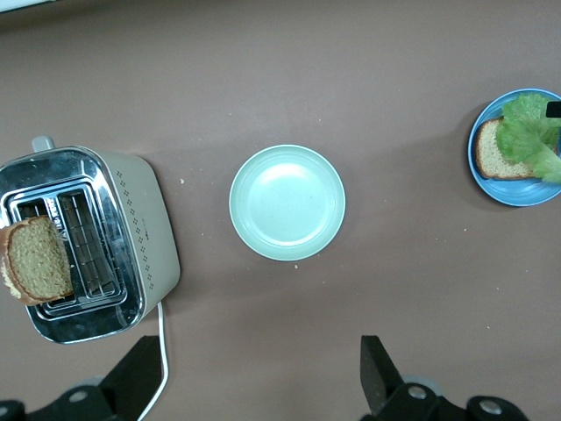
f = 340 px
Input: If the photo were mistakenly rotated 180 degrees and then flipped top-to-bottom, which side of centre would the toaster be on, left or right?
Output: right
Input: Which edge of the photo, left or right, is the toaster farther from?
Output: right
